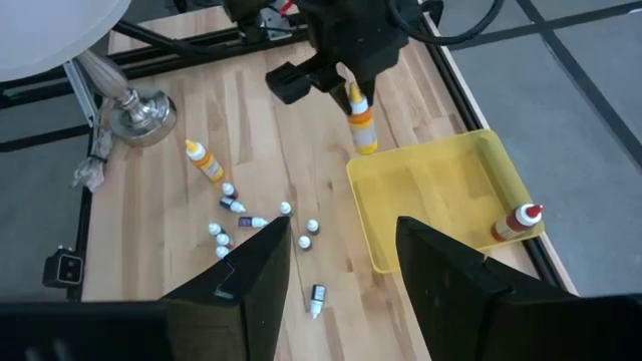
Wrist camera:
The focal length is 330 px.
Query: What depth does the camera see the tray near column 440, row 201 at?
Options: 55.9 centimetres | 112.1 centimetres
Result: 55.9 centimetres
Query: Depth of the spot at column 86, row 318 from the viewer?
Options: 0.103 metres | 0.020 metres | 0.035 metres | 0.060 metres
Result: 0.035 metres
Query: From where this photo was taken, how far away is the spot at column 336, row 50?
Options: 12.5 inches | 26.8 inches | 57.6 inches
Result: 12.5 inches
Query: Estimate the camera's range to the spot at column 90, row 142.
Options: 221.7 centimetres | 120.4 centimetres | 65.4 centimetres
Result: 65.4 centimetres
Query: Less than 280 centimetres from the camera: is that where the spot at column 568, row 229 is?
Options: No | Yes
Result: Yes
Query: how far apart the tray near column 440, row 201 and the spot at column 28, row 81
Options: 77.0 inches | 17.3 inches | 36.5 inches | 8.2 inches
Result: 36.5 inches
